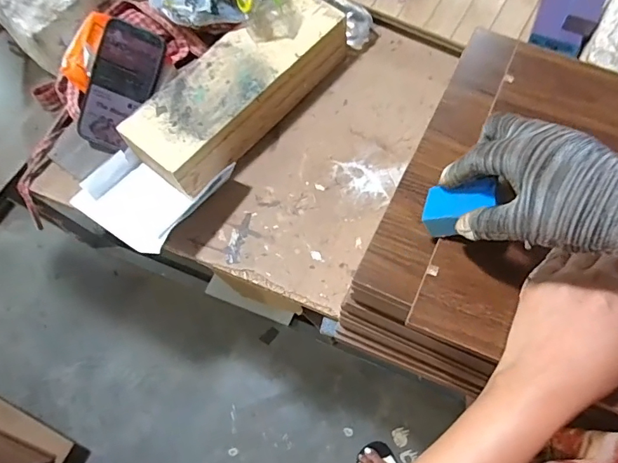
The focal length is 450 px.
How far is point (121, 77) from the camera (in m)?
0.603
